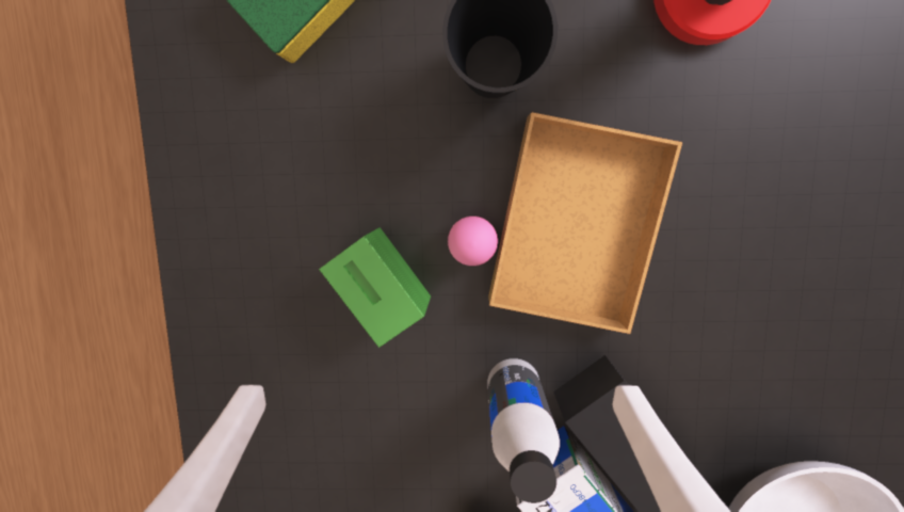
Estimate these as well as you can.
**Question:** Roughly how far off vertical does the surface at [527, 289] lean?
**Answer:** ~90 degrees.

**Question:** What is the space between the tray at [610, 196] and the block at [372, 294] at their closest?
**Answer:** ~2.1 inches.

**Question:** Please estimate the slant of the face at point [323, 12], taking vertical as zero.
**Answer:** ~1 degree.

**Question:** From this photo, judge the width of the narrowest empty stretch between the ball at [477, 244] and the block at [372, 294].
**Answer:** ~1.7 inches.

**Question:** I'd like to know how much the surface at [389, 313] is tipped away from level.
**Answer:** ~0 degrees.

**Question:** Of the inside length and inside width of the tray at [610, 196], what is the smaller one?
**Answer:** ~4.7 inches.

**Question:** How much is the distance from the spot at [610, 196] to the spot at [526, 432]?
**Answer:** ~8.5 inches.

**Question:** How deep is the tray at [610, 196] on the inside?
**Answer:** ~1.1 inches.

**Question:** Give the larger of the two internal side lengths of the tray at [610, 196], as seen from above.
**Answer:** ~6.3 inches.

